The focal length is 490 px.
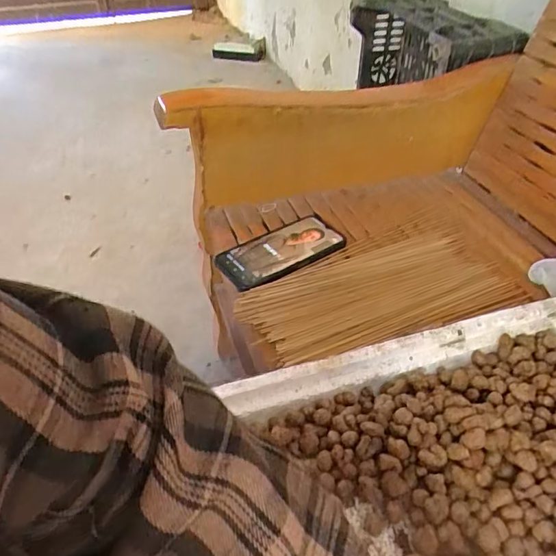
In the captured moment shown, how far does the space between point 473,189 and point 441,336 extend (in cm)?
40.5

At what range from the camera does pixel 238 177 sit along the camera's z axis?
2.397ft

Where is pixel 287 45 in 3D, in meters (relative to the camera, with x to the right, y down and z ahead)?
(0.045, -1.056, 2.212)

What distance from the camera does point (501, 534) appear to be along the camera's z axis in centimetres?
32.8

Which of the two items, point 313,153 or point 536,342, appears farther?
point 313,153

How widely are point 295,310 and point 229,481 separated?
0.361 m

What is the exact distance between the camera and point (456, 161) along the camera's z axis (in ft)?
2.633

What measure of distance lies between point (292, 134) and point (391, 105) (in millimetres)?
160

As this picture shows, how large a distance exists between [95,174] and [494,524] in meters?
1.481

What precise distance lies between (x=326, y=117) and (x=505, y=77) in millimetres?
274

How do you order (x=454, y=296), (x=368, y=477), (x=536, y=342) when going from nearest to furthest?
1. (x=368, y=477)
2. (x=536, y=342)
3. (x=454, y=296)

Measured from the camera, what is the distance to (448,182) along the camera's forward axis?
2.596ft

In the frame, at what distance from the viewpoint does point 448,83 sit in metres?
0.735

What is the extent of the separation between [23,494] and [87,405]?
3.8 centimetres

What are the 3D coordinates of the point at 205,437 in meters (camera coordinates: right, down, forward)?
(-0.033, 0.073, 0.221)

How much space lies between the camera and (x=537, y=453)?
0.353 meters

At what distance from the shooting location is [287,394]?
1.353 feet

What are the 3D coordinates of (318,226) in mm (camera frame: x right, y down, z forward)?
(56, -71, 665)

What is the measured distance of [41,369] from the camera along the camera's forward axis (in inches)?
7.15

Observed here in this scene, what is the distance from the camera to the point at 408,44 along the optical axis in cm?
108.6

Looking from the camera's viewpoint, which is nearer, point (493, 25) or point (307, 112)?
point (307, 112)

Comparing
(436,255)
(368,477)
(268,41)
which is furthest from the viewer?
(268,41)

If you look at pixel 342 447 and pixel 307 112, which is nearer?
pixel 342 447
